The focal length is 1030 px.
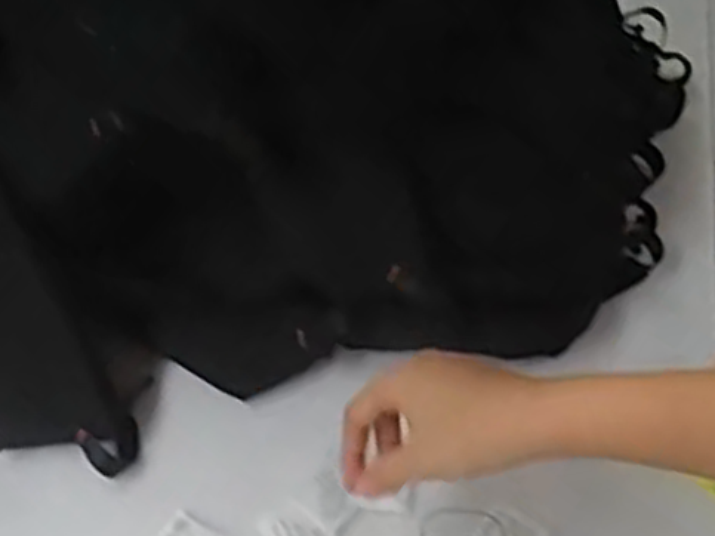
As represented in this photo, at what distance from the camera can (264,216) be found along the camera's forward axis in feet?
2.079

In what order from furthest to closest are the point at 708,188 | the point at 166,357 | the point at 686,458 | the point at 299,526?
the point at 708,188 > the point at 166,357 > the point at 299,526 > the point at 686,458

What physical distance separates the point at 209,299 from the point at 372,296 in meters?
0.108

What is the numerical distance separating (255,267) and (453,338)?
136 mm

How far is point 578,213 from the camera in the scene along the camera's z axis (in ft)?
2.307

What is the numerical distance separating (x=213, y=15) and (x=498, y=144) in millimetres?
198

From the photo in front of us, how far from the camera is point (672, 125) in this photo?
0.809 meters

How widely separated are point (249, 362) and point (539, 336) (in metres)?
0.193

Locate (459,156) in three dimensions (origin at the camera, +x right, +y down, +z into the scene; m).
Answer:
(0.064, -0.070, 0.644)

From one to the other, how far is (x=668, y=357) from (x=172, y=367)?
0.338 m

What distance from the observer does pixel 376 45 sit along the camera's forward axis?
0.605 m

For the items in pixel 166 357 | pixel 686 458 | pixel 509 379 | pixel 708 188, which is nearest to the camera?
pixel 686 458

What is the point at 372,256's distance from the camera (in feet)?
2.082

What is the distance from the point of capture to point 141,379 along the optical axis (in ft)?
2.261

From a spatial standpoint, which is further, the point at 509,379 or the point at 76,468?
the point at 76,468

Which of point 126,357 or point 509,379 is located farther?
point 126,357

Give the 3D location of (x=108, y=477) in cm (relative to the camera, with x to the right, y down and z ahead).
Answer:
(-15.6, 13.1, 64.4)

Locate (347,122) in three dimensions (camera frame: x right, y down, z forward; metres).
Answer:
(-0.006, -0.087, 0.614)

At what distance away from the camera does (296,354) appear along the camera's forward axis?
2.233 ft

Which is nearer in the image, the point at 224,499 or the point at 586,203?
the point at 224,499

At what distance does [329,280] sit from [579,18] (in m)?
0.250

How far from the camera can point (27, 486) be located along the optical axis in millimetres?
644

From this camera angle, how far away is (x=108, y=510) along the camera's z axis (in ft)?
2.078
